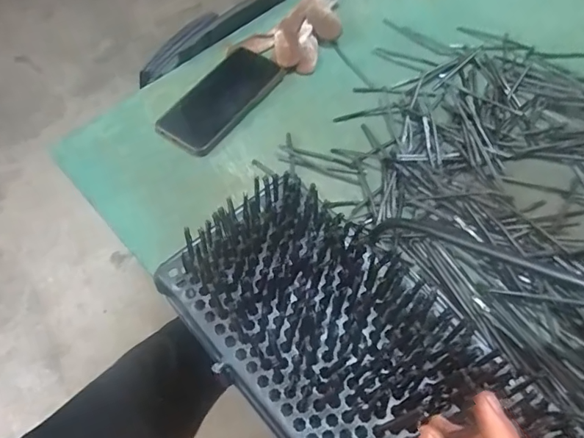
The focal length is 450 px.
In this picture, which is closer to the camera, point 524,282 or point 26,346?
point 524,282

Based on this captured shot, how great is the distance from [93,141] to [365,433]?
1.357 feet

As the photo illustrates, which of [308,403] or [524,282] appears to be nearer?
[308,403]

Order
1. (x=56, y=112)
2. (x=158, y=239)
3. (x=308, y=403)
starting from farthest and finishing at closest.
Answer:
(x=56, y=112), (x=158, y=239), (x=308, y=403)

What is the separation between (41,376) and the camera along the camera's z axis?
0.96m

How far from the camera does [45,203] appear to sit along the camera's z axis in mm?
1172

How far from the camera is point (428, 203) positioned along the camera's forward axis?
1.535 feet

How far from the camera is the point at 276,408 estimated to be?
294 mm

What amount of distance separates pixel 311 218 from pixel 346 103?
0.25 metres

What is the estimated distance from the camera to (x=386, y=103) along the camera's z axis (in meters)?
0.54

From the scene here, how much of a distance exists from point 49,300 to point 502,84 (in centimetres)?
103.1

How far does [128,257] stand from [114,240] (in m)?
0.06

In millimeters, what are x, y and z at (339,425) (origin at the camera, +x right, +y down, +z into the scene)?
(29, 130, 288)

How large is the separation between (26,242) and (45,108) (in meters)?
0.45

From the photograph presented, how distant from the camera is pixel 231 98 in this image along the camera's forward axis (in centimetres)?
53.1

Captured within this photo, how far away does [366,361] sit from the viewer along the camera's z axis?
310 mm

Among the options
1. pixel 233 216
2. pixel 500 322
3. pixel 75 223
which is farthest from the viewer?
pixel 75 223

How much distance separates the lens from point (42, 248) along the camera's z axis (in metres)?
1.13

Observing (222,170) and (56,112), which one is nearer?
(222,170)

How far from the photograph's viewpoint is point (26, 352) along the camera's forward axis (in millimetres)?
994

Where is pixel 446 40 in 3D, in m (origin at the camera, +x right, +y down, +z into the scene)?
(0.201, -0.233, 0.611)

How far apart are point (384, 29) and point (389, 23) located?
0.02 metres

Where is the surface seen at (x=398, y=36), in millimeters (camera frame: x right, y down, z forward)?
(141, -244, 619)
